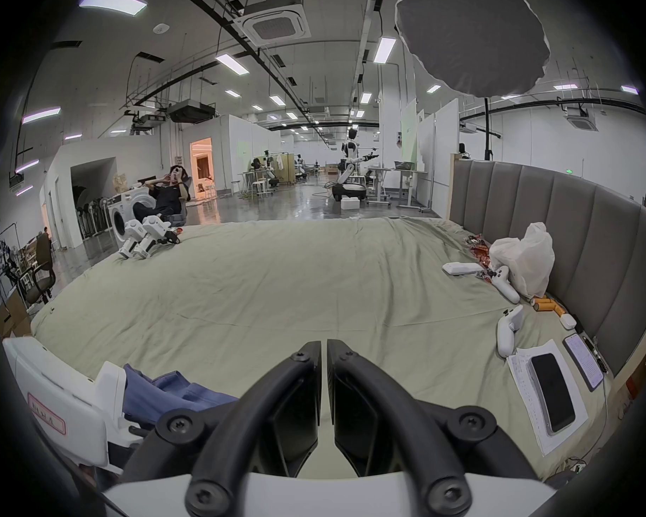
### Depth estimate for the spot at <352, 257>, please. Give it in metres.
0.625

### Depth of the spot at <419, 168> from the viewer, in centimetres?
314.6

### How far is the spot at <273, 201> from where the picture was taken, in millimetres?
4556

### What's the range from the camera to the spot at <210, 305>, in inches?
16.5

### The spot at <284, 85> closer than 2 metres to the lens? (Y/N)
N

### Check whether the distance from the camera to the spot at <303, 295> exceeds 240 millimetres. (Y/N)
Y

